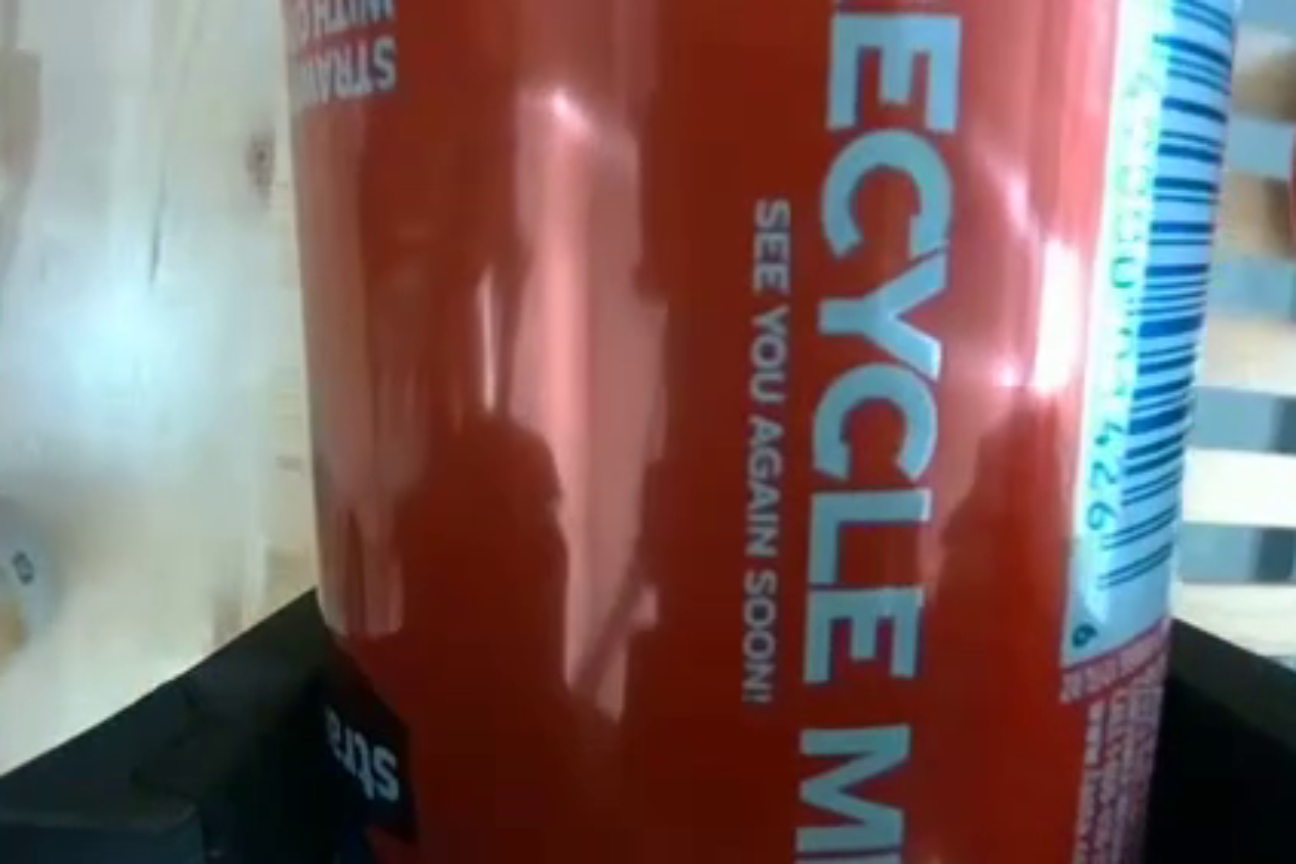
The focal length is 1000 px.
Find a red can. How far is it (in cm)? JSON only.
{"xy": [761, 154], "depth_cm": 5.5}
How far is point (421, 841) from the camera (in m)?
0.067
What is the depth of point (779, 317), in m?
0.056
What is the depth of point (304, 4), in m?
0.065
